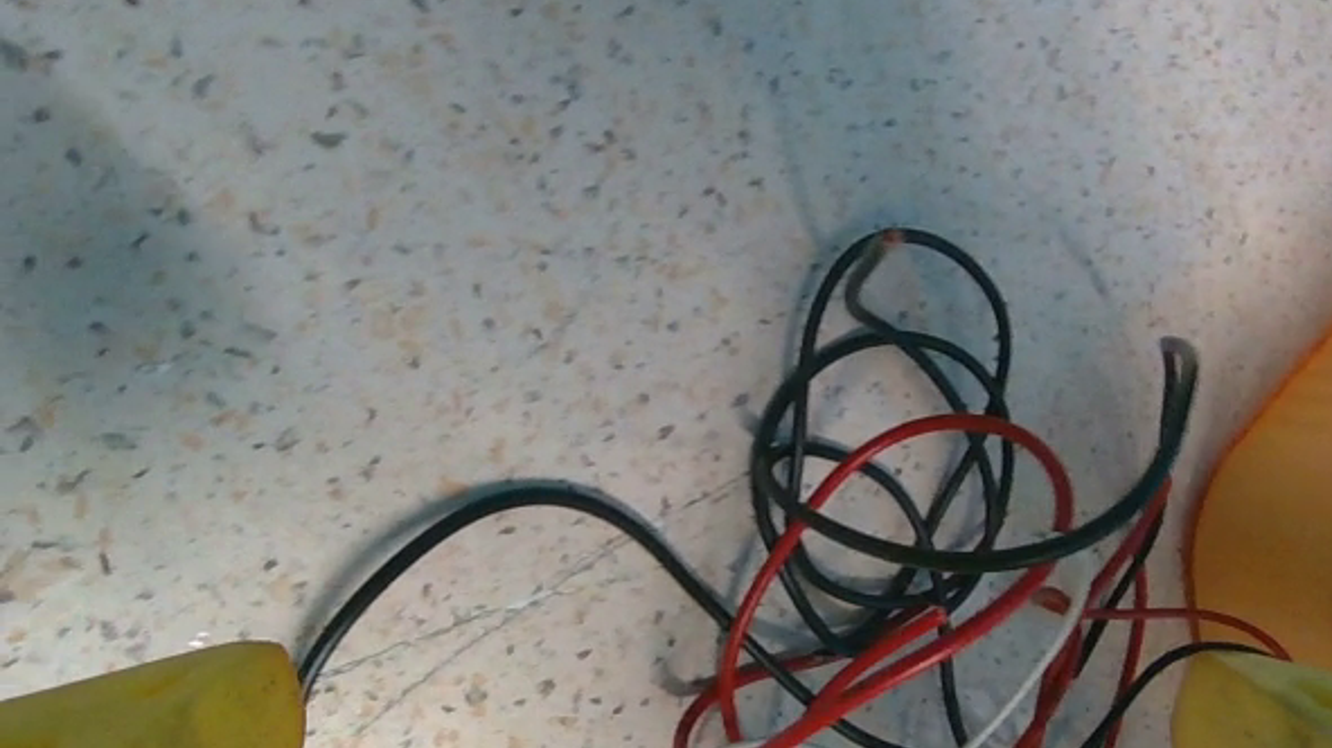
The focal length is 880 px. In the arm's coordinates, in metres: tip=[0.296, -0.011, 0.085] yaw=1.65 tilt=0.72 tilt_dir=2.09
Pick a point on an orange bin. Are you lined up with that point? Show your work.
Orange bin: at (1319, 521)
Going straight down, the gripper lands at: (472, 511)
Gap right in the image ≈ 0.252 m
Gap up in the image ≈ -0.046 m
Image right, in the arm's axes = (cos(yaw), sin(yaw)) = (cos(1.65), sin(1.65)) = (-0.079, 0.997)
Image up, in the arm's axes = (-sin(yaw), cos(yaw)) = (-0.997, -0.079)
Move = gap right · image right + gap up · image up = 0.252 · (-0.079, 0.997) + (-0.046) · (-0.997, -0.079) = (0.026, 0.255) m
New position = tip + move = (0.296, -0.011) + (0.026, 0.255) = (0.322, 0.244) m
Length of the move = √(0.026² + 0.255²) = 0.256 m
Lined up (within 0.02 m)? 0.256 ≥ 0.02, so no
